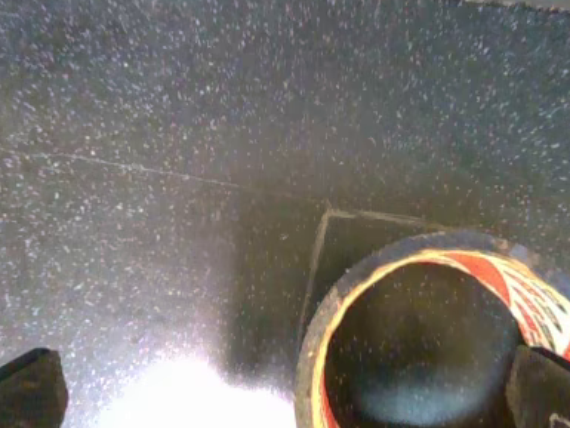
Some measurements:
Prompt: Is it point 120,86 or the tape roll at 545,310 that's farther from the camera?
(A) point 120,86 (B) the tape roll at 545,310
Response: A

